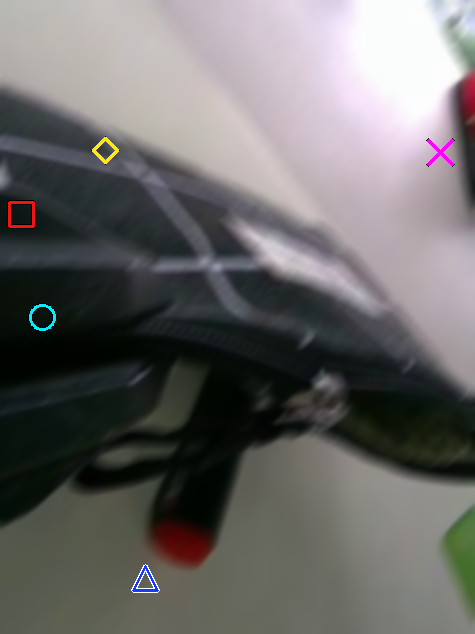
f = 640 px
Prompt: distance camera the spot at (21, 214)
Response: 6.5 cm.

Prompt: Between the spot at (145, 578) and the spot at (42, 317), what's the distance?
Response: 14.2 cm.

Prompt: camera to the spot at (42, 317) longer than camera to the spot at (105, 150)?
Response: No.

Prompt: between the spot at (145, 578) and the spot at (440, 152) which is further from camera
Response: The spot at (440, 152).

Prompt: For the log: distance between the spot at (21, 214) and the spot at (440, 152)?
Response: 46.7 cm.

